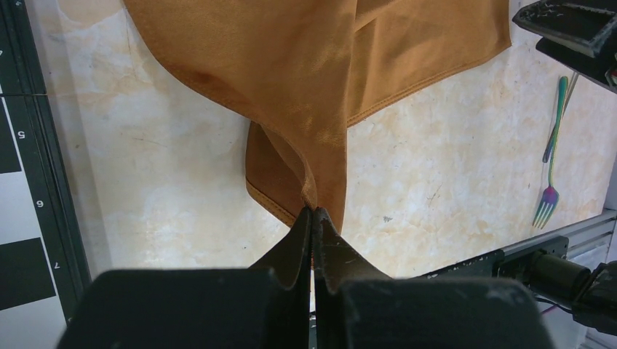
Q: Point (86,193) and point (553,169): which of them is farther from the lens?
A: Point (553,169).
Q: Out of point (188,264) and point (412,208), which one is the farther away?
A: Point (412,208).
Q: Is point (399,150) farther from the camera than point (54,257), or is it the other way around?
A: Point (399,150).
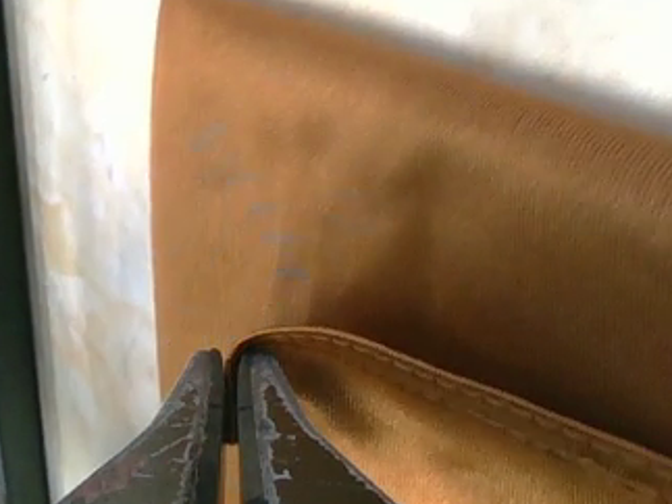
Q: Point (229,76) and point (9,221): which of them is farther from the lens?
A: Point (9,221).
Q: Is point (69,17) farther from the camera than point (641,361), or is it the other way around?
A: Point (69,17).
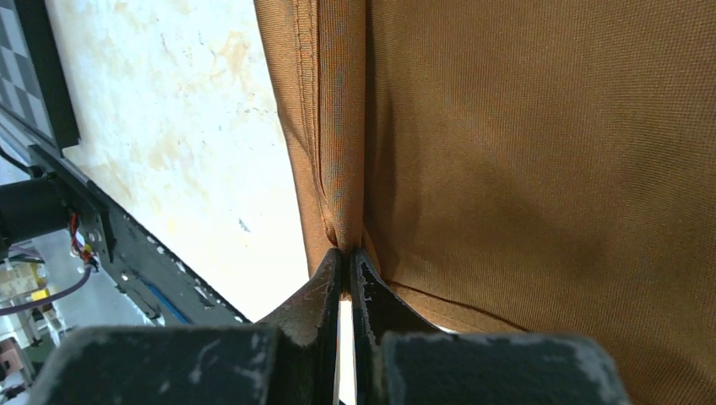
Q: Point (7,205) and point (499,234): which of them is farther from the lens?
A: Point (7,205).
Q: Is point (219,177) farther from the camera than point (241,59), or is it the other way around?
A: Point (219,177).
